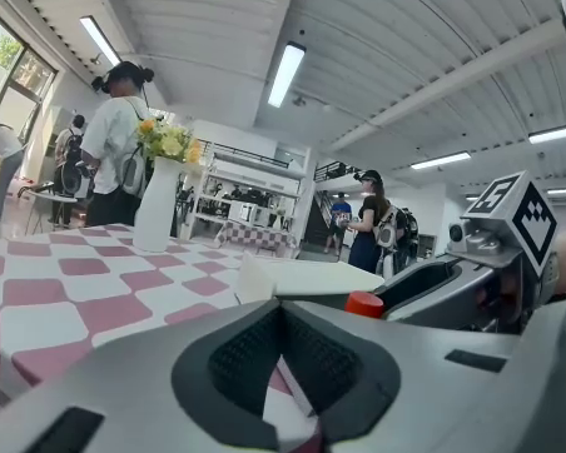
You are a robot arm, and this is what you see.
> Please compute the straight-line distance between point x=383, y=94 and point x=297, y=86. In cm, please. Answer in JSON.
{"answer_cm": 129}
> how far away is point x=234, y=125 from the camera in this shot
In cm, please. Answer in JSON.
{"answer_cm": 388}
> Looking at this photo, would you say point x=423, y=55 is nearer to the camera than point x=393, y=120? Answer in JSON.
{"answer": true}
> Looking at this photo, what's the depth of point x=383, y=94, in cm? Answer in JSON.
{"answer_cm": 207}
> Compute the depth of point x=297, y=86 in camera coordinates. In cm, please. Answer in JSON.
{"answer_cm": 241}
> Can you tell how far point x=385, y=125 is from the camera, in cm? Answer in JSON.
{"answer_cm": 257}
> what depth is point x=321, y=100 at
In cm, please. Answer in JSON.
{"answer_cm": 248}
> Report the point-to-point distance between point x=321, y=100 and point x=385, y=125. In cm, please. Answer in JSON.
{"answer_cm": 113}
